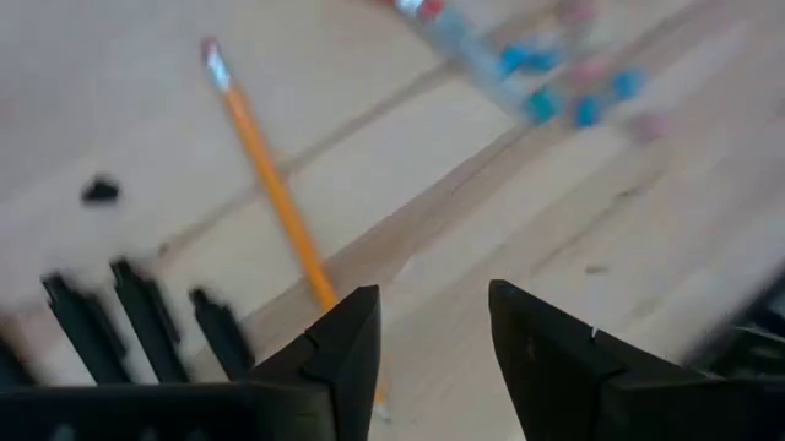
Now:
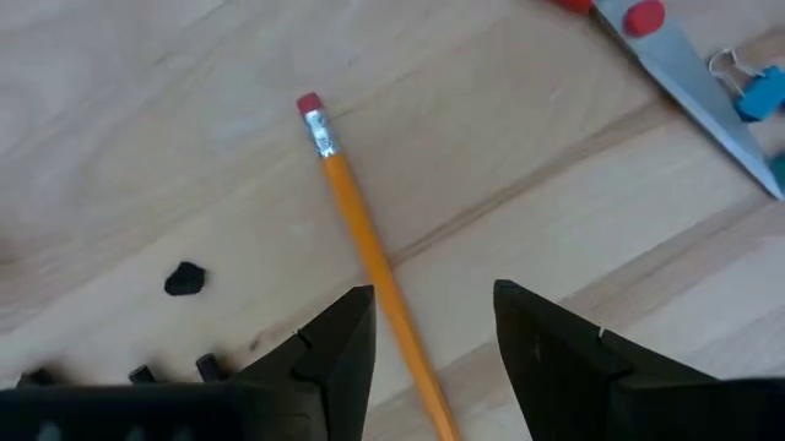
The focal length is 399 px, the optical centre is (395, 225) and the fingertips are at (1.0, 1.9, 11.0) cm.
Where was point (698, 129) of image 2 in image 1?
[471, 82]
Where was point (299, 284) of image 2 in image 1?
[204, 194]
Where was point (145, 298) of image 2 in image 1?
[59, 209]
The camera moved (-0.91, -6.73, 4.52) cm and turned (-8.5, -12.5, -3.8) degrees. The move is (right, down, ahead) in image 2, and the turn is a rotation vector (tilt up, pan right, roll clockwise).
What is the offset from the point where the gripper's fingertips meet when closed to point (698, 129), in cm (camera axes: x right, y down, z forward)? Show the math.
Match in image 1: (471, 82)
Lens distortion: small
With the camera's turn undone = (471, 82) rotated by (8.5, 12.5, 3.8) degrees = (589, 6)
Parallax in y = 6 - 129 = -123 px
Pixels from centre = 6 - 225 = -219 px
Depth = (focal length × move down - pixels from centre × move ahead) / parallax = (399 × (-6.73) - (-219) × 4.52) / (-123) = (-2685.27 - (-989.88)) / (-123) = -1695.39 / (-123) = 13.8 cm
Right of the camera = (x - centre x) × depth / focal length = (698 - 395) × 13.8 / 399 = 10.5 cm
Down from the camera = (y - centre y) × depth / focal length = (129 - 225) × 13.8 / 399 = -3.3 cm
From the fingertips = (right, down, depth) - fingertips = (10.5, -3.3, 13.8) - (1.0, 1.9, 11.0) = (9.5, -5.2, 2.8) cm
Is that point where the fingertips would close? no
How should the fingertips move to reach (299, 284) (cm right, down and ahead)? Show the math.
Match in image 1: (204, 194)
Lens distortion: small
With the camera's turn undone = (204, 194) rotated by (8.5, 12.5, 3.8) degrees = (303, 128)
Parallax in y = 128 - 284 = -156 px
Pixels from centre = 128 - 225 = -97 px
Depth = (focal length × move down - pixels from centre × move ahead) / parallax = (399 × (-6.73) - (-97) × 4.52) / (-156) = (-2685.27 - (-438.44)) / (-156) = -2246.83 / (-156) = 14.4 cm
Right of the camera = (x - centre x) × depth / focal length = (299 - 395) × 14.4 / 399 = -3.5 cm
Down from the camera = (y - centre y) × depth / focal length = (284 - 225) × 14.4 / 399 = 2.1 cm
From the fingertips = (right, down, depth) - fingertips = (-3.5, 2.1, 14.4) - (1.0, 1.9, 11.0) = (-4.5, 0.2, 3.4) cm
Is that point where the fingertips would close? no
